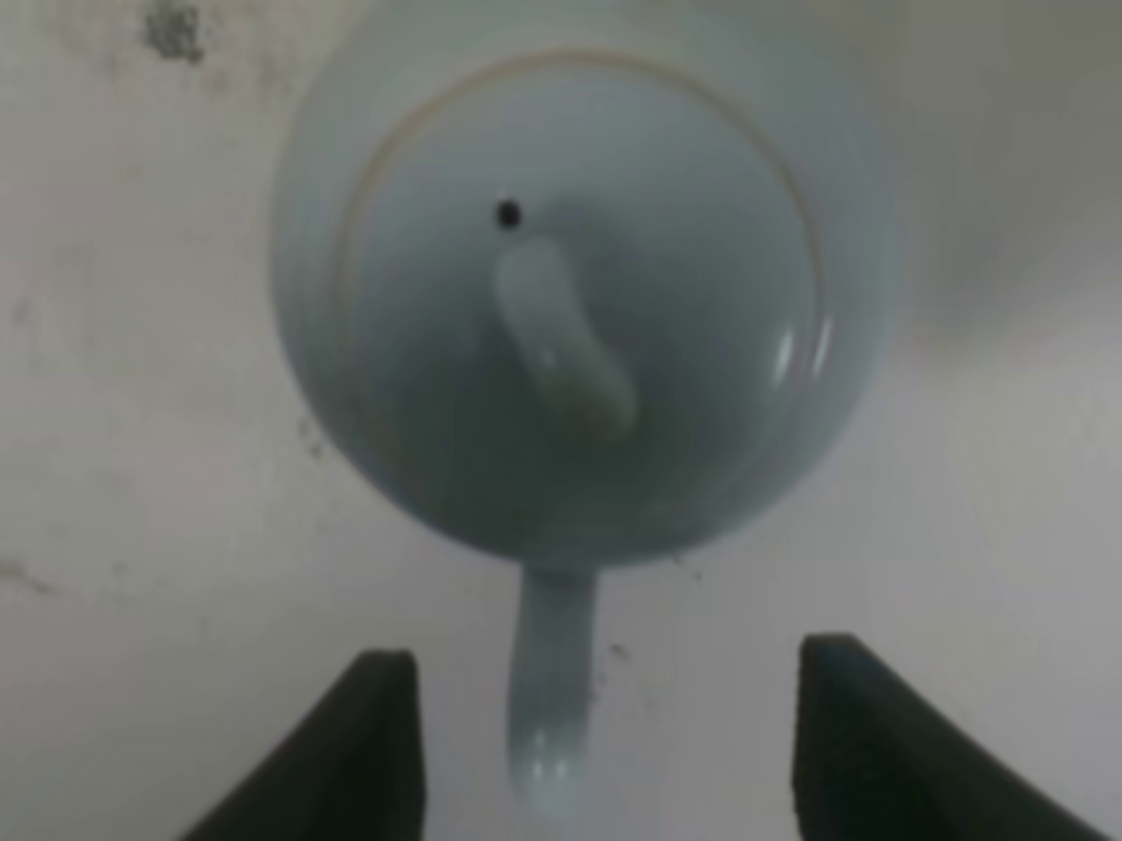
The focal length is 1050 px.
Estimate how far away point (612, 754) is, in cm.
20.3
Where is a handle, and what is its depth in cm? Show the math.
Position in the image: (551, 666)
Edges: (509, 691), (589, 698)
Span in pixels = √((589 - 509)² + (698 - 691)²) = 80 px
Physical span ≈ 1.5 cm
Distance = focal length · physical span / span in pixels = 1050 · 1.5 / 80 = 19.7 cm
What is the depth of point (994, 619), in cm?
18.9
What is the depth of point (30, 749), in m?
0.210
